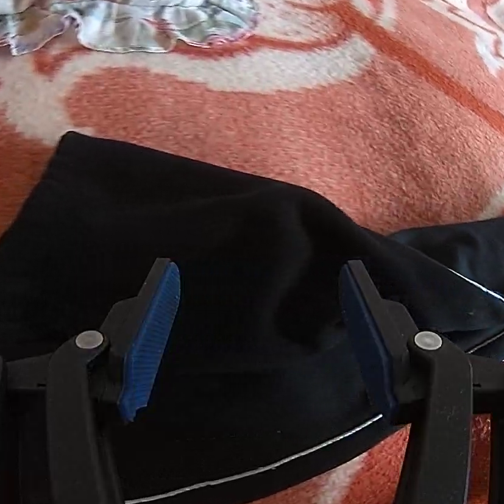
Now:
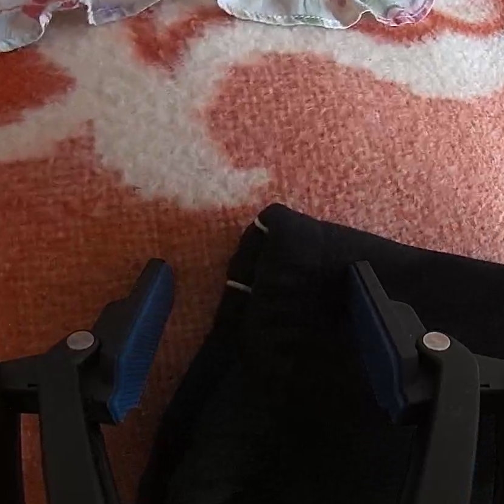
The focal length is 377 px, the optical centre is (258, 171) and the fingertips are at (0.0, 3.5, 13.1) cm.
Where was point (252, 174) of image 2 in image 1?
[83, 129]
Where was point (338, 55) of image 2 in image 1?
[153, 67]
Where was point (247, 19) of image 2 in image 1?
[99, 50]
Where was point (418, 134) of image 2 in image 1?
[204, 111]
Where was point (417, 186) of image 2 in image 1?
[193, 141]
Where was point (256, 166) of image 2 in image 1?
[86, 126]
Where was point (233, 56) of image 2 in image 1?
[85, 70]
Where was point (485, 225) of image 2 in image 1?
[257, 171]
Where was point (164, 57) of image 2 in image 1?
[47, 70]
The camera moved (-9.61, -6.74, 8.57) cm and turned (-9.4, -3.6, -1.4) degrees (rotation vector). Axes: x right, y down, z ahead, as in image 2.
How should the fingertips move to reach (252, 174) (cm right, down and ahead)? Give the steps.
Match in image 1: (83, 129)
Lens distortion: too large to triangulate
Depth ≈ 13.6 cm
Right of the camera = (x - centre x) · depth / focal length = (252 - 258) · 13.6 / 377 = -0.2 cm
Down from the camera = (y - centre y) · depth / focal length = (174 - 171) · 13.6 / 377 = 0.1 cm
From the fingertips = (right, down, depth) - fingertips = (-0.2, 0.1, 13.6) - (0.0, 3.5, 13.1) = (-0.2, -3.4, 0.5) cm
If I closed now, would that point be between the fingertips? no
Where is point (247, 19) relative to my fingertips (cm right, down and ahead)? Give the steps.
Match in image 1: (99, 50)
Lens distortion: too large to triangulate
Depth ≈ 15.7 cm
Right of the camera ≈ -0.5 cm
Down from the camera ≈ -6.7 cm
From the fingertips = (right, down, depth) - fingertips = (-0.5, -6.7, 15.7) - (0.0, 3.5, 13.1) = (-0.5, -10.2, 2.6) cm
If I closed now, would that point be between the fingertips? no
